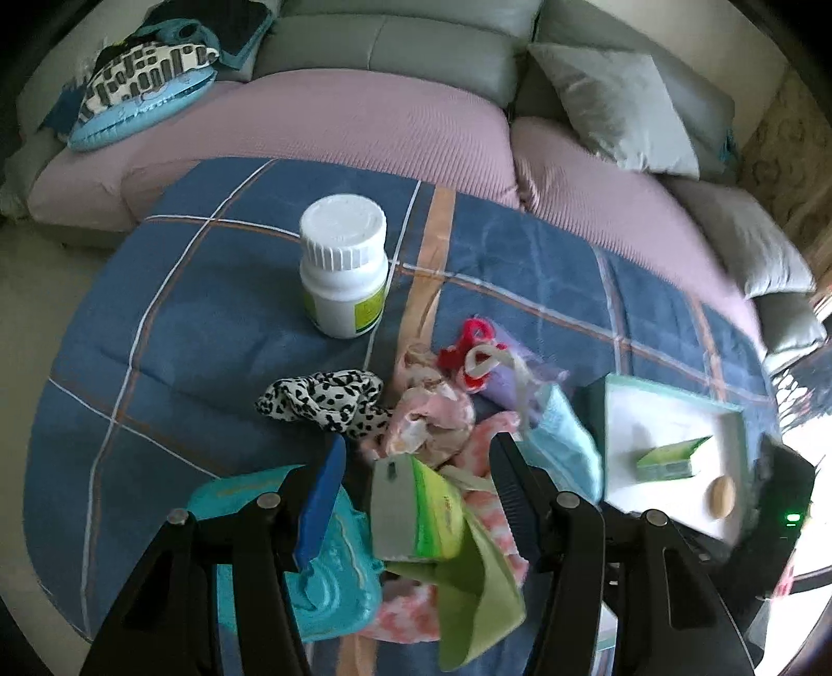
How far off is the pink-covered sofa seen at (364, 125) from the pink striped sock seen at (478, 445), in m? 0.487
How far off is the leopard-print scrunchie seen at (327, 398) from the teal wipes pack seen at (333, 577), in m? 0.092
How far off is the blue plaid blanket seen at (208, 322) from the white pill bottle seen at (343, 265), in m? 0.136
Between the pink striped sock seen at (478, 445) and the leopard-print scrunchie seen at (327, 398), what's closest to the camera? leopard-print scrunchie
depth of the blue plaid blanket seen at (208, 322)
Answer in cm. 21.6
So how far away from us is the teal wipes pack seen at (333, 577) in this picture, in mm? 103
